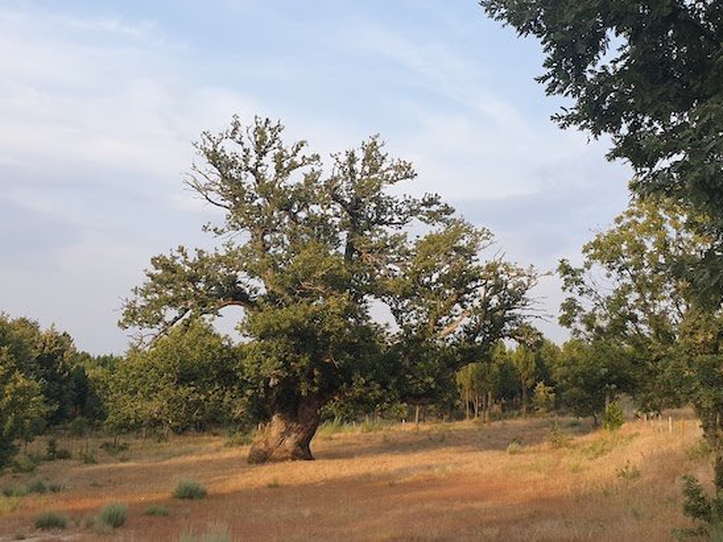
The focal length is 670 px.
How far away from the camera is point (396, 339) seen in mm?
32127

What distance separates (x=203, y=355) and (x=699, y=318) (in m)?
19.6

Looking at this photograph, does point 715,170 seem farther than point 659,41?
No

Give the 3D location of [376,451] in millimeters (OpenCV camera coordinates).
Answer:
(853, 10412, 38786)

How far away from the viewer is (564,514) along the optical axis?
16.3 meters

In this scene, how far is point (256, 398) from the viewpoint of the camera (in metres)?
32.1

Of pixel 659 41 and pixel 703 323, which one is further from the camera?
pixel 703 323

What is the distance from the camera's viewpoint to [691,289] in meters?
9.03

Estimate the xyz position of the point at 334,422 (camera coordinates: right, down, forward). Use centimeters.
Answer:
(-262, 1452, 6426)

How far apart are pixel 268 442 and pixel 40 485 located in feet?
34.8

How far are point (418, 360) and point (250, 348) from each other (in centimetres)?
832

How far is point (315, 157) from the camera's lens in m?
33.8

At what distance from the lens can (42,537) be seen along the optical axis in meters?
15.6

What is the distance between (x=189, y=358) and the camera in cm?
2814

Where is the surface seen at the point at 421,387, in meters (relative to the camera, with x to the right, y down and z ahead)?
(2.81, 5.47, 31.82)

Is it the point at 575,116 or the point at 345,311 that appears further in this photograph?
the point at 345,311

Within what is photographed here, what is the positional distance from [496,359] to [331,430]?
2505cm

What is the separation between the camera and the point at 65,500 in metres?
22.7

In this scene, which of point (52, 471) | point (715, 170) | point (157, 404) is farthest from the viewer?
point (52, 471)

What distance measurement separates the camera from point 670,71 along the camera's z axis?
9189 millimetres

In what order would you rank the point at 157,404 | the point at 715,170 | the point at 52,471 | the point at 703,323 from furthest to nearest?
the point at 52,471 > the point at 157,404 > the point at 703,323 > the point at 715,170

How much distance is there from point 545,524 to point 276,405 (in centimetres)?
2043

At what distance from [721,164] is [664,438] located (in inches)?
983
